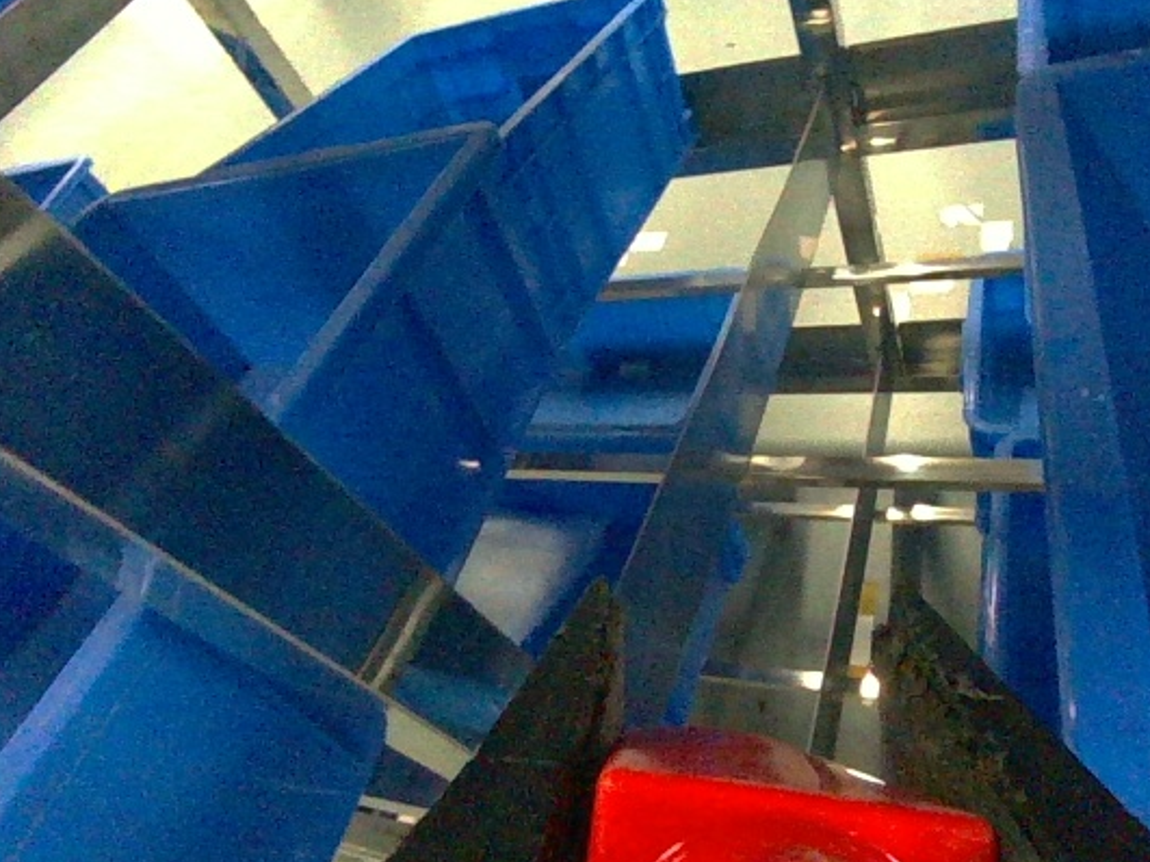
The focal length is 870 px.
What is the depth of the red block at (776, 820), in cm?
7.1
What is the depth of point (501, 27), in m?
0.908
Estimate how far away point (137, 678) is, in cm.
29.6
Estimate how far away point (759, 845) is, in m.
0.071
